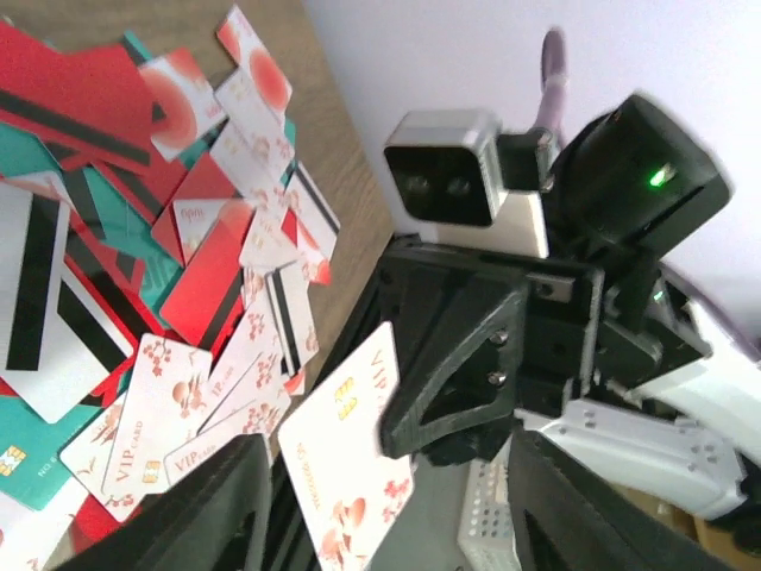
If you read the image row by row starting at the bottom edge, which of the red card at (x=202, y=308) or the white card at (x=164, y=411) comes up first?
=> The white card.
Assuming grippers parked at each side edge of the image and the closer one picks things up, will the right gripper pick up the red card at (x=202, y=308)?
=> No.
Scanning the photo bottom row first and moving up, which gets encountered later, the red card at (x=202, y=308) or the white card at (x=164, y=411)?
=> The red card.
